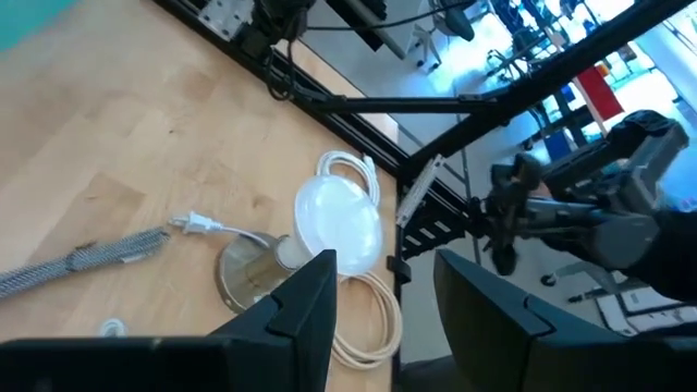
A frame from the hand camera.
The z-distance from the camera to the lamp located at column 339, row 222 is 29 centimetres.
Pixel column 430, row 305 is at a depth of 197 centimetres.
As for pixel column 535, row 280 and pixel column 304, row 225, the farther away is pixel column 535, row 280.
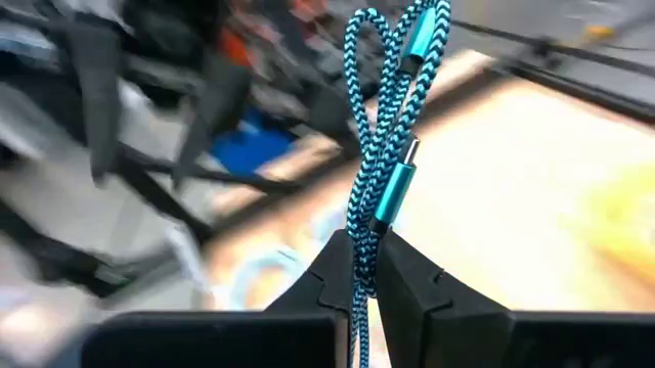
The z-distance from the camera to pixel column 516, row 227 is 43 centimetres.
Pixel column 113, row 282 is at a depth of 70 centimetres.
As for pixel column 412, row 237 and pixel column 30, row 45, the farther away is pixel column 412, row 237.
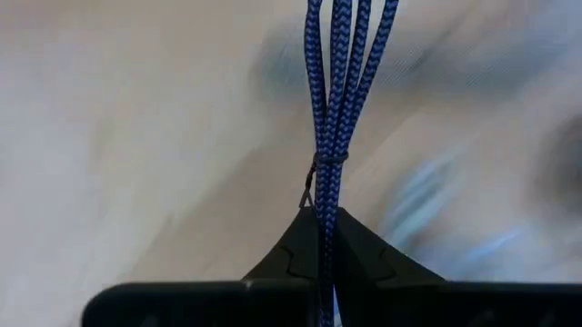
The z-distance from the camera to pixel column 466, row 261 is 18 centimetres.
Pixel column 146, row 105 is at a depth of 14 centimetres.
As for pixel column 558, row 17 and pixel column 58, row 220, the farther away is pixel column 558, row 17.
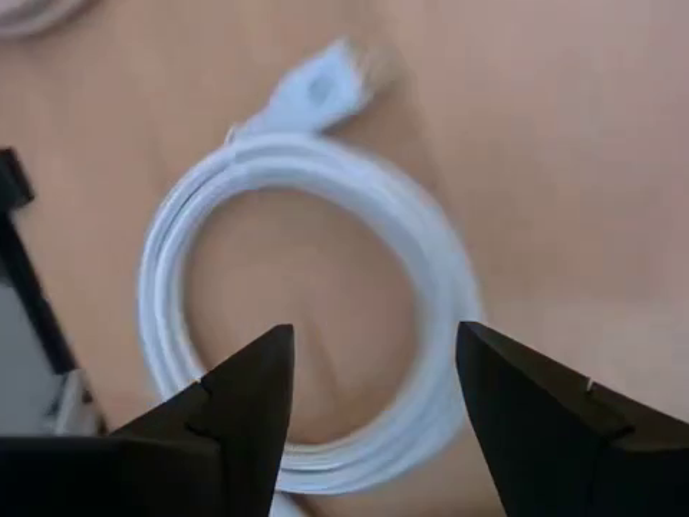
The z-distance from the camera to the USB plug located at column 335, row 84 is 14 centimetres.
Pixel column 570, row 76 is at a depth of 13 centimetres.
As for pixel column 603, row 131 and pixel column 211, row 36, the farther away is pixel column 211, row 36.
